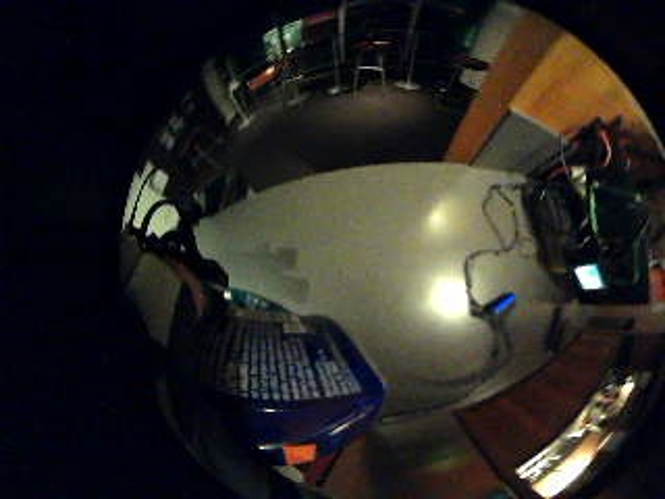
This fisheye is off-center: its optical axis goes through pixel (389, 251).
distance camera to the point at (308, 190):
357 millimeters
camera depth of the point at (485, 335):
302 millimeters
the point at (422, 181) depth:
382 millimeters
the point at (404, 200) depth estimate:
366 millimeters
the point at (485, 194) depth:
388 millimeters
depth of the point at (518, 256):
357 millimeters
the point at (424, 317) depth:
307 millimeters
